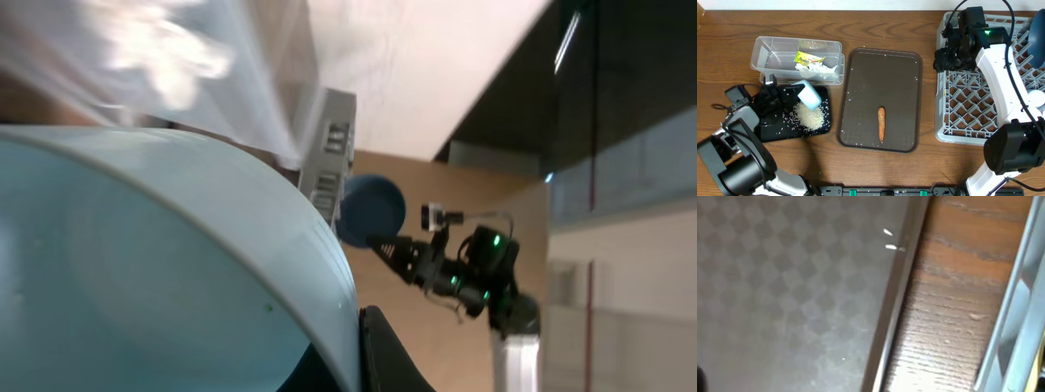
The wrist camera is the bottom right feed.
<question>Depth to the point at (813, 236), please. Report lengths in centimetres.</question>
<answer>27.0 cm</answer>
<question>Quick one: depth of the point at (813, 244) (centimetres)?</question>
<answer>27.1 cm</answer>
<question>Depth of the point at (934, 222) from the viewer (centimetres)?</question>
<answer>24.5 cm</answer>
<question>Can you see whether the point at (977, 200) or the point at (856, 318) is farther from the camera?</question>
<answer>The point at (856, 318)</answer>
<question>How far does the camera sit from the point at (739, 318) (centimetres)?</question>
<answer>29.8 cm</answer>
